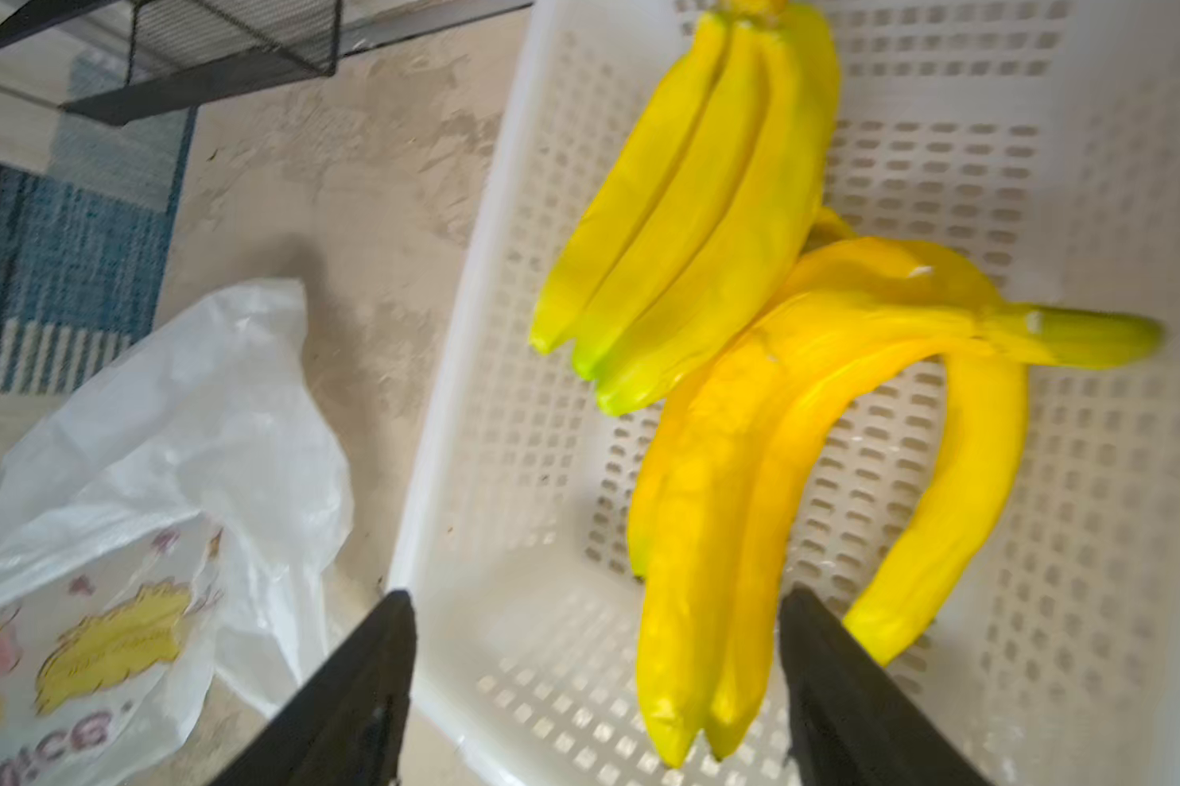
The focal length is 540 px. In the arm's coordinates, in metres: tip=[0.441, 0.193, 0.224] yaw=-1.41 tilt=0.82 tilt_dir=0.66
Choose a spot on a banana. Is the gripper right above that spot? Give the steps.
Banana: pixel (641, 173)
Where the gripper would land: (771, 530)
Error right in the image ~ -0.046 m
Error up in the image ~ 0.158 m
Image right, in the arm's axes = (cos(yaw), sin(yaw)) = (cos(-1.41), sin(-1.41)) = (0.160, -0.987)
Image up, in the arm's axes = (-sin(yaw), cos(yaw)) = (0.987, 0.160)
Move = error right * image right + error up * image up = -0.046 * (0.160, -0.987) + 0.158 * (0.987, 0.160) = (0.149, 0.071) m
Target = tip + move = (0.441, 0.193) + (0.149, 0.071) = (0.590, 0.264) m
Length of the move = sqrt(0.149**2 + 0.071**2) = 0.165 m
Lined up (within 0.02 m)? 0.165 >= 0.02, so no
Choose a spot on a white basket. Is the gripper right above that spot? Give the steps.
White basket: pixel (1096, 21)
Where the gripper would land: (771, 530)
Error right in the image ~ 0.141 m
Error up in the image ~ 0.190 m
Image right, in the arm's axes = (cos(yaw), sin(yaw)) = (cos(-1.41), sin(-1.41)) = (0.160, -0.987)
Image up, in the arm's axes = (-sin(yaw), cos(yaw)) = (0.987, 0.160)
Move = error right * image right + error up * image up = 0.141 * (0.160, -0.987) + 0.190 * (0.987, 0.160) = (0.210, -0.109) m
Target = tip + move = (0.441, 0.193) + (0.210, -0.109) = (0.651, 0.084) m
Length of the move = sqrt(0.210**2 + (-0.109)**2) = 0.237 m
Lined up (within 0.02 m)? 0.237 >= 0.02, so no
